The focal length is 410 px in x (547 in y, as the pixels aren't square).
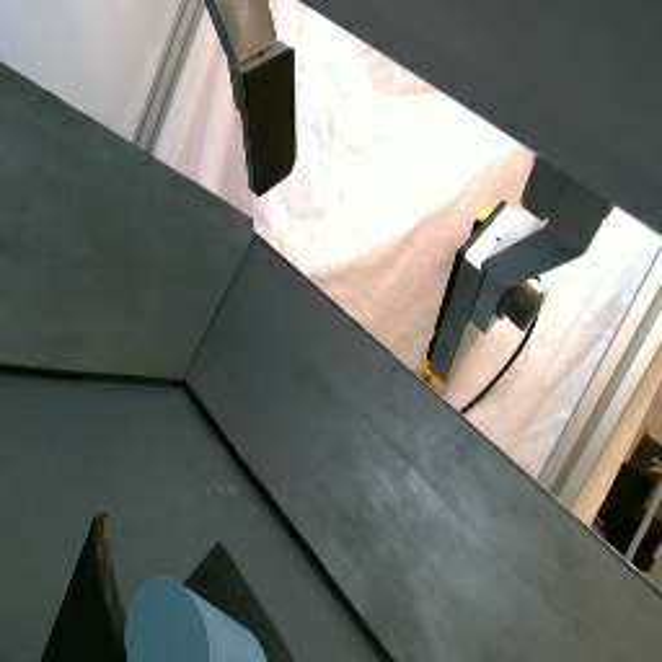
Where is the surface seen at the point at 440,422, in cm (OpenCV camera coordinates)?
(13.1, 7.4, 45.0)

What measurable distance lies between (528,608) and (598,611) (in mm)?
61

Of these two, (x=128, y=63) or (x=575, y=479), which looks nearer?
(x=575, y=479)

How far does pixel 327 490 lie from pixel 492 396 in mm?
256

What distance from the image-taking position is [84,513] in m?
0.278

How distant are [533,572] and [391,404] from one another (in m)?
0.181

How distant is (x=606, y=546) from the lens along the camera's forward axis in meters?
0.379

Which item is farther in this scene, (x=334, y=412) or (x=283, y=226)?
(x=283, y=226)

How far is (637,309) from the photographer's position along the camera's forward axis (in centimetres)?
43.5

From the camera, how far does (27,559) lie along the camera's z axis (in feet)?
0.764

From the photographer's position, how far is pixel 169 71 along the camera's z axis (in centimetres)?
89.6

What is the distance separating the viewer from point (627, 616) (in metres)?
0.347

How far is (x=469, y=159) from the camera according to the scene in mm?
563

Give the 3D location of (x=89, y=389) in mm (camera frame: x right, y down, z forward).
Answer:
(-223, 40, 383)

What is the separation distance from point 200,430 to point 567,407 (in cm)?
43.1

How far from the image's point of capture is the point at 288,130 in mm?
153

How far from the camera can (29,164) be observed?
36.4 centimetres

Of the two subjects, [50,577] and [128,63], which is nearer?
[50,577]

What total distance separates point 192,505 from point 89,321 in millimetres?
173

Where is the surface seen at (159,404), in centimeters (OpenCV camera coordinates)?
(-17.6, 5.7, 43.3)

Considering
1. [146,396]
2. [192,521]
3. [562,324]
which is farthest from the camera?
[562,324]

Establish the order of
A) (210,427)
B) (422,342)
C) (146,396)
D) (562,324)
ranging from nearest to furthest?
(146,396)
(210,427)
(562,324)
(422,342)

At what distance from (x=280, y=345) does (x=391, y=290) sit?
186mm
